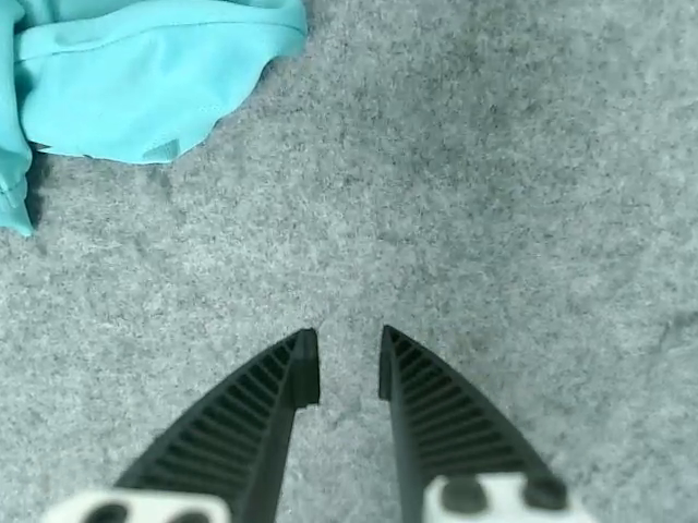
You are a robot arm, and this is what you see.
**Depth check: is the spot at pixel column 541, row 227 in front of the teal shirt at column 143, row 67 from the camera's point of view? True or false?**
false

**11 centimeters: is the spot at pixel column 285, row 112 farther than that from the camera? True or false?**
true

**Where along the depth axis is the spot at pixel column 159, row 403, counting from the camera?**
21.8 centimeters.

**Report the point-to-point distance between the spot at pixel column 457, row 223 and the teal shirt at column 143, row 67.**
Looks like 13.1 centimeters.

